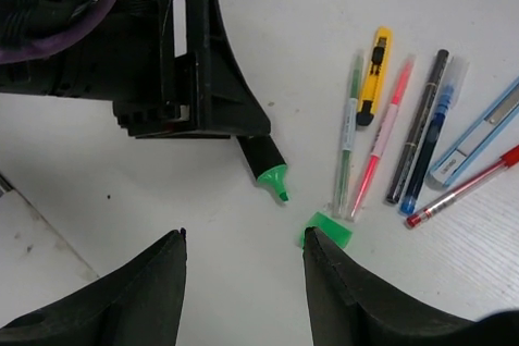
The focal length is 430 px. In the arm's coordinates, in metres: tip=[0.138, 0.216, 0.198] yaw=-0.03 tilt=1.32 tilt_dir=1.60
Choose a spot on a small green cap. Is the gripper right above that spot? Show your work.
Small green cap: at (271, 178)
Spot straight below the gripper: (308, 313)
Error right in the image ≈ -0.021 m
Error up in the image ≈ 0.101 m
Image right, in the arm's axes = (cos(yaw), sin(yaw)) = (cos(-0.03), sin(-0.03)) = (1.000, -0.030)
Image up, in the arm's axes = (-sin(yaw), cos(yaw)) = (0.030, 1.000)
Move = error right × image right + error up × image up = -0.021 × (1.000, -0.030) + 0.101 × (0.030, 1.000) = (-0.018, 0.102) m
New position = tip + move = (0.138, 0.216) + (-0.018, 0.102) = (0.120, 0.318) m
Distance to move = √((-0.018)² + 0.102²) = 0.104 m
Lined up (within 0.02 m)? 0.104 ≥ 0.02, so no
